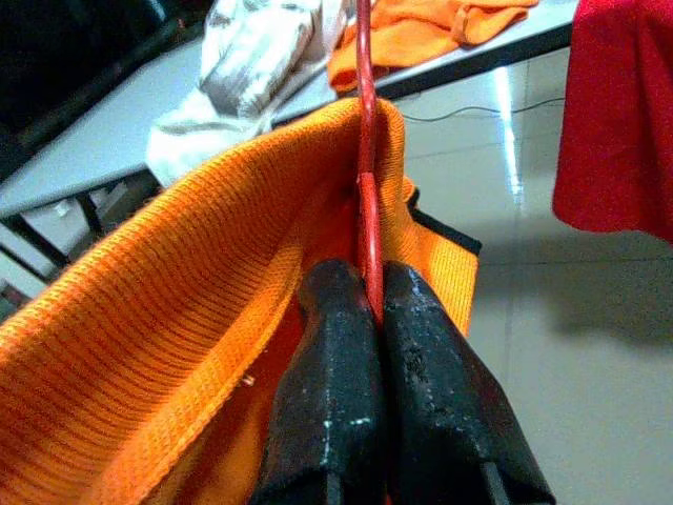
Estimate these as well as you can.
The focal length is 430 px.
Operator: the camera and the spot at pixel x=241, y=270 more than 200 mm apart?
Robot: No.
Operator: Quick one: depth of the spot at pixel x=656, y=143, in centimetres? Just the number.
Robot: 36.6
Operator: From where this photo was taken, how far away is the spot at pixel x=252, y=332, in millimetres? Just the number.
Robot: 94
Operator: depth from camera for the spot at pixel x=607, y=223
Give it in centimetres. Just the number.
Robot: 45.2
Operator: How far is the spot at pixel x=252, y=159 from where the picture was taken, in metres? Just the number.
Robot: 0.083
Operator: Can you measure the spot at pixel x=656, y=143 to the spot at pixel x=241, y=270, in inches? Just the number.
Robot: 16.4
